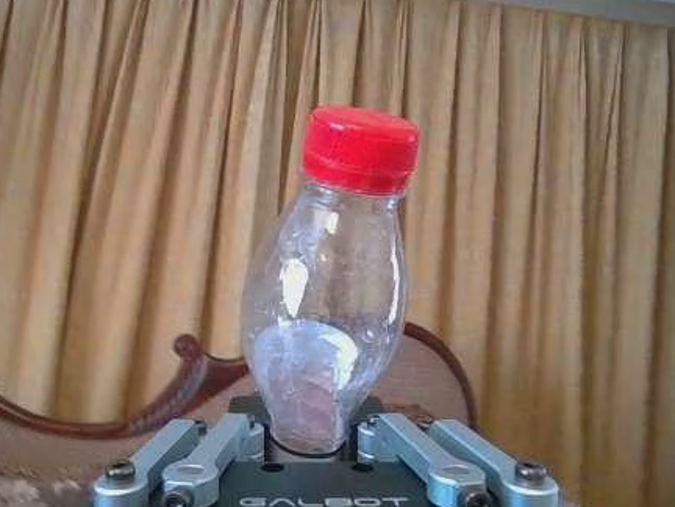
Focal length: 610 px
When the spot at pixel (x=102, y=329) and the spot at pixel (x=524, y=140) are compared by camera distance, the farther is the spot at pixel (x=524, y=140).
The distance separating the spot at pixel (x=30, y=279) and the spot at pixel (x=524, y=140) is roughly 192 cm.
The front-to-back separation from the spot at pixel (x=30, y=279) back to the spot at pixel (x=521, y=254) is 32 cm.
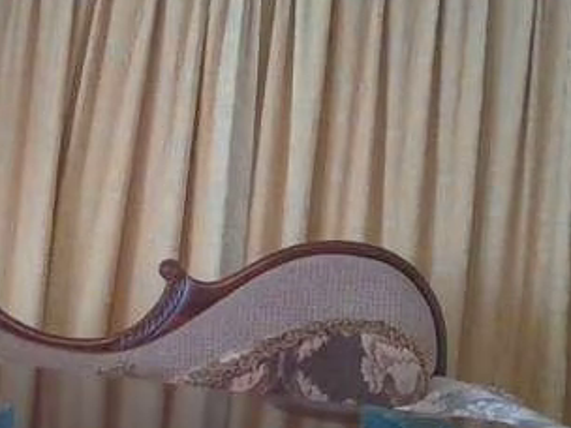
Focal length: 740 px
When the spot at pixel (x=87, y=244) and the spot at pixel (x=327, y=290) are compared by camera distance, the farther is the spot at pixel (x=87, y=244).
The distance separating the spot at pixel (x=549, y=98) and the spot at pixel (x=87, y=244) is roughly 178 cm.
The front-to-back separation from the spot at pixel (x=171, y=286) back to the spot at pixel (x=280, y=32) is 66 cm.
